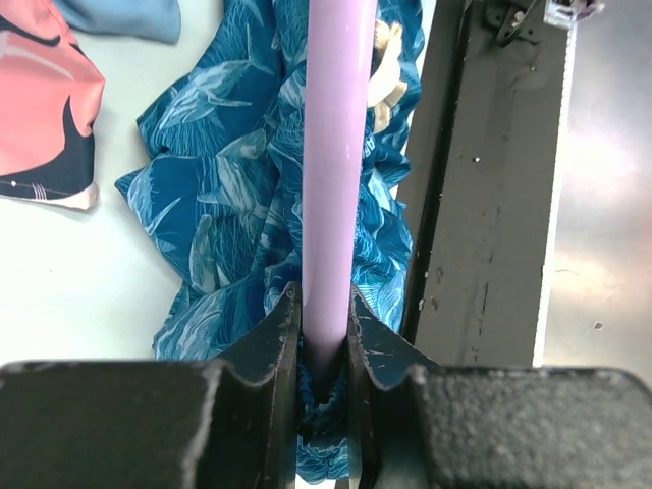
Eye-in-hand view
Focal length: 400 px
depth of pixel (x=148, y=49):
33.7 centimetres.
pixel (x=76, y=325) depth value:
28.9 centimetres.
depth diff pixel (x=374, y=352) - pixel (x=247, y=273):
-19.8 centimetres.
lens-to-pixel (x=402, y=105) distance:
21.7 centimetres.
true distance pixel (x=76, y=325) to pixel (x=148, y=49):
23.4 centimetres.
